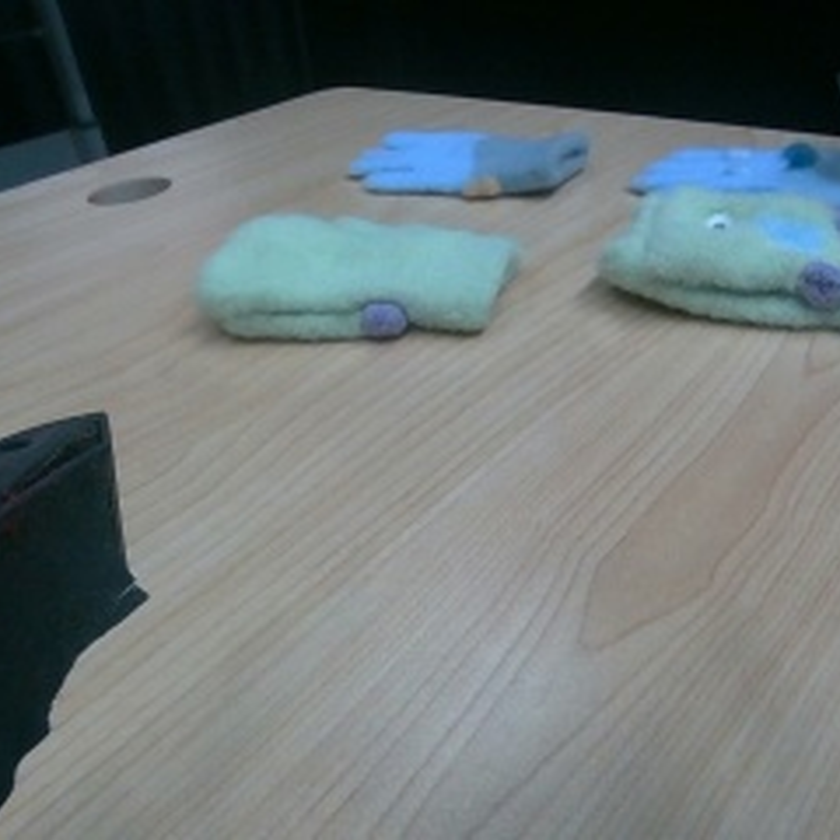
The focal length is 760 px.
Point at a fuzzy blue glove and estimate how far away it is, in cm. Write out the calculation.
Location: (467, 166)
Endpoints: (355, 162), (582, 167)
Size in the image = sqrt((582 - 355)^2 + (167 - 162)^2) = 227 px
Actual size ≈ 12.7 cm
Distance = focal length * actual size / size in the image = 760 * 12.7 / 227 = 42.5 cm
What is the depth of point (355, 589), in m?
0.176
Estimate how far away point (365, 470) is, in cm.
21.3
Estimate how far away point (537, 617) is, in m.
0.165
